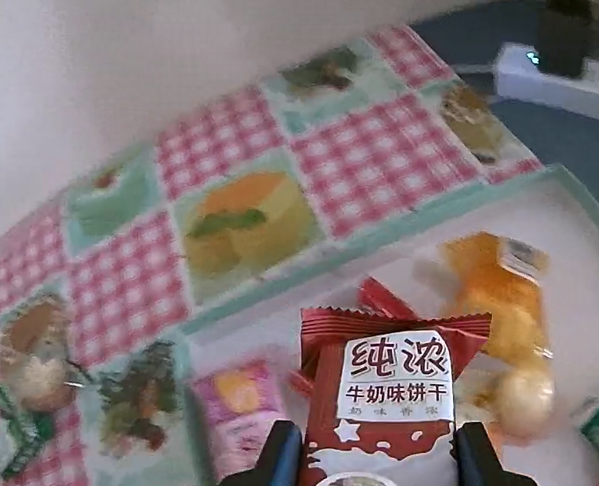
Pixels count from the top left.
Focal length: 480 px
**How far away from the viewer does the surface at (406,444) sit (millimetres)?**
102 mm.

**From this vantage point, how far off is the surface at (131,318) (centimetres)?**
37.8 cm.

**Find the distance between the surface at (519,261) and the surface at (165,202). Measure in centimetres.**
31.8 cm.

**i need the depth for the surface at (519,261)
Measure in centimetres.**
23.4 cm.

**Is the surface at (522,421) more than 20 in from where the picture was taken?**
No.

